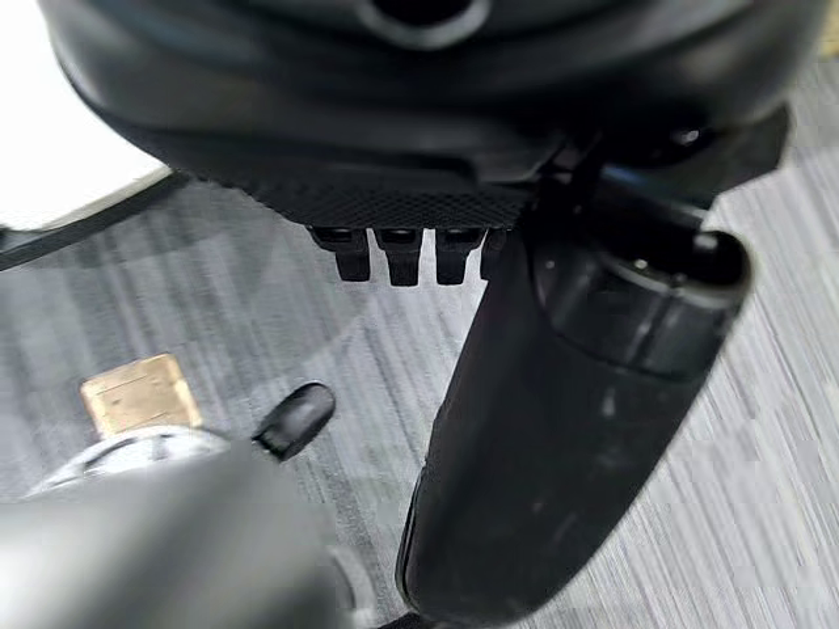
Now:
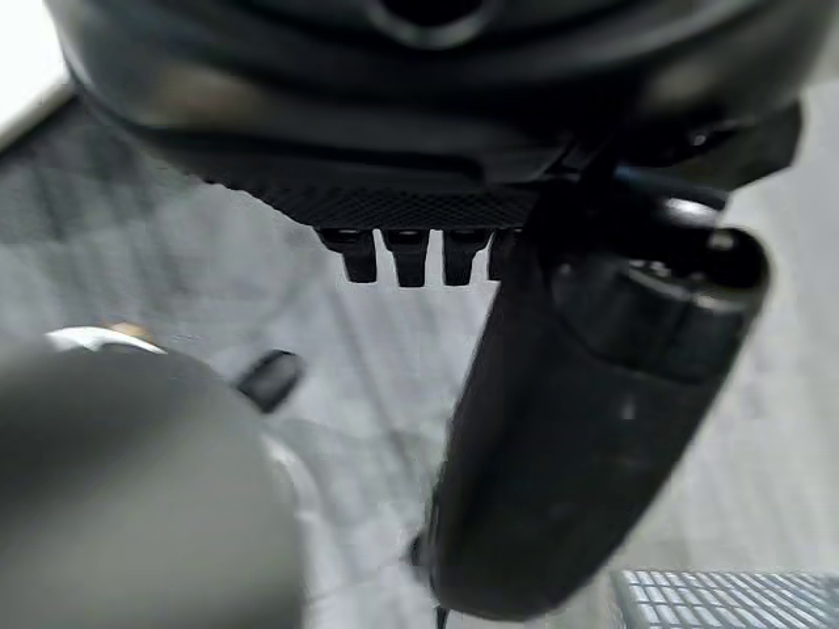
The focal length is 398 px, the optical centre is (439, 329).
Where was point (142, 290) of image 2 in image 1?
[177, 319]
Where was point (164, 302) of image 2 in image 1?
[199, 331]
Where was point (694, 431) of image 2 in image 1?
on the gripper
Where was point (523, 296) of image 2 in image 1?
on the gripper
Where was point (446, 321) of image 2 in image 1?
hidden
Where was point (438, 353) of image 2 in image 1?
hidden
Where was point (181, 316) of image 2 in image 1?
[216, 346]
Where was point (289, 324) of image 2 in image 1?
[323, 356]
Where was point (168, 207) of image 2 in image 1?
[208, 239]
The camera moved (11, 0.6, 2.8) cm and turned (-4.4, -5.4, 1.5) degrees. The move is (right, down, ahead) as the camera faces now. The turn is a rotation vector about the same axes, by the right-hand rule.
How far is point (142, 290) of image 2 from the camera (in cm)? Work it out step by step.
Same point in image 1: (177, 319)
Lens distortion: small
With the camera's turn undone = (177, 319) rotated by (4.4, 5.4, -1.5) degrees = (226, 296)
Shift in x = 226 − 142 = 84 px
Pixels from centre = 226 − 439 = -213 px
Depth = (focal length × move right − pixels from centre × move ahead) ÷ shift = (398 × 11 − (-213) × 2.8) ÷ 84 = (4378 − (-596.4)) ÷ 84 = 4974.4 ÷ 84 = 59.2 cm
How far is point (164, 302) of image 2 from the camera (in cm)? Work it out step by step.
Same point in image 1: (199, 331)
Lens distortion: small
With the camera's turn undone = (199, 331) rotated by (4.4, 5.4, -1.5) degrees = (247, 307)
Shift in x = 247 − 164 = 83 px
Pixels from centre = 247 − 439 = -192 px
Depth = (focal length × move right − pixels from centre × move ahead) ÷ shift = (398 × 11 − (-192) × 2.8) ÷ 83 = (4378 − (-537.6)) ÷ 83 = 4915.6 ÷ 83 = 59.2 cm
